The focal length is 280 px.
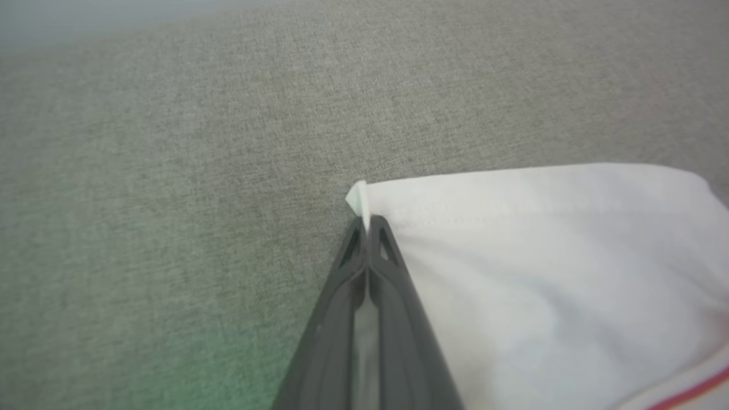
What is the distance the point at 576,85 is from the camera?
0.112 meters

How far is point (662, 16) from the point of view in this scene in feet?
0.391

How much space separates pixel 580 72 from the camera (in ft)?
0.378

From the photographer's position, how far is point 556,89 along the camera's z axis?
0.111 meters

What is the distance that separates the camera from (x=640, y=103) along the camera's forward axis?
109 mm
